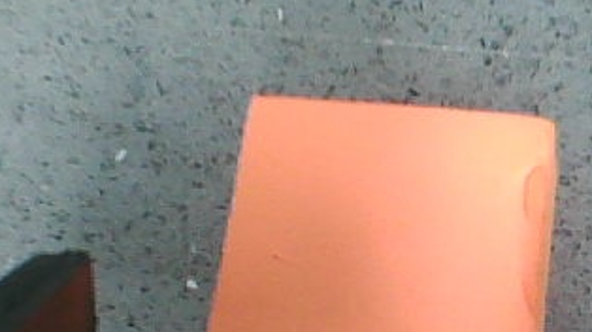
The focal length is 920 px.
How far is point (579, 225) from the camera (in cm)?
22.7
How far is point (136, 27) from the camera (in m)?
0.266
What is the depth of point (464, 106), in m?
0.241
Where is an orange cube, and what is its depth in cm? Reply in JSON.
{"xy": [383, 278], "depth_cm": 17.3}
